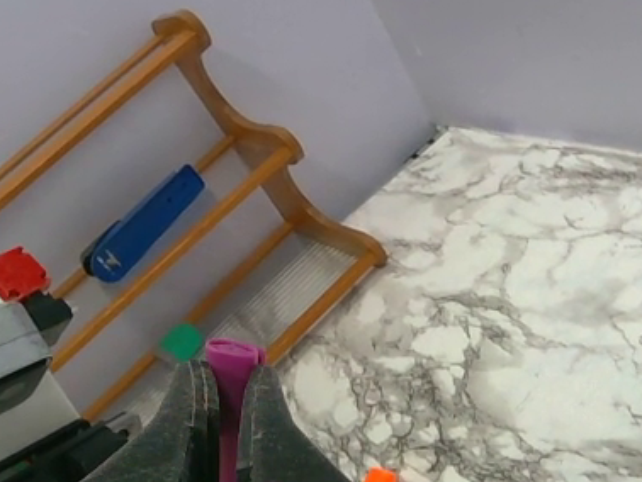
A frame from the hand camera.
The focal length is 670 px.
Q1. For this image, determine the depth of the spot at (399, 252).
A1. 72.2 cm, roughly.

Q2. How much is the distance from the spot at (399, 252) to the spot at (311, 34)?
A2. Close to 28.6 cm.

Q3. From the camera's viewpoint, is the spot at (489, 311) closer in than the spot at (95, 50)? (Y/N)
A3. Y

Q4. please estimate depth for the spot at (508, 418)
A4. Close to 49.9 cm.

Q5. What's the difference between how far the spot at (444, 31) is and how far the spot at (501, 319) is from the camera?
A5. Looks like 19.4 cm.

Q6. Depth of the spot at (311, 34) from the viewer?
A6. About 80.9 cm.

